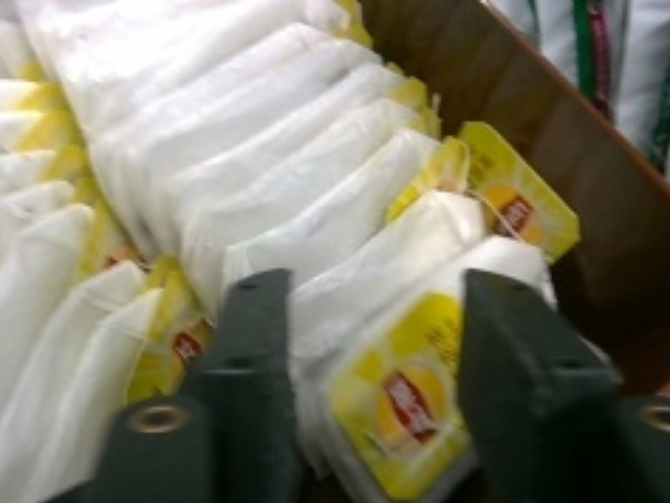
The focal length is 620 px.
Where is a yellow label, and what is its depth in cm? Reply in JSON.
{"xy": [394, 405], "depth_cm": 10.4}
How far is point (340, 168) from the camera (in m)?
0.11
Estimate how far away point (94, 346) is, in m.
0.10
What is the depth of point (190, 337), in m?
0.10
